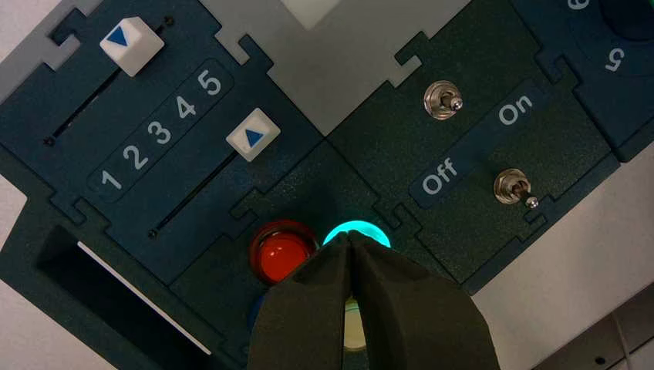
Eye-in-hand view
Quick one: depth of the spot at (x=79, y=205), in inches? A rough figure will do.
6 inches.
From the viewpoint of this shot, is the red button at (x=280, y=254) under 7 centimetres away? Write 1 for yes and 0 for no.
0
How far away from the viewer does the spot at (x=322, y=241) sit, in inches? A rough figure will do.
6 inches.
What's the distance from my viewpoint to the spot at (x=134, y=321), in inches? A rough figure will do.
6 inches.
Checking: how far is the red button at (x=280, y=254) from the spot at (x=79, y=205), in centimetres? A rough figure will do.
9 centimetres.
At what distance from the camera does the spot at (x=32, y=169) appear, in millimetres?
138 millimetres.
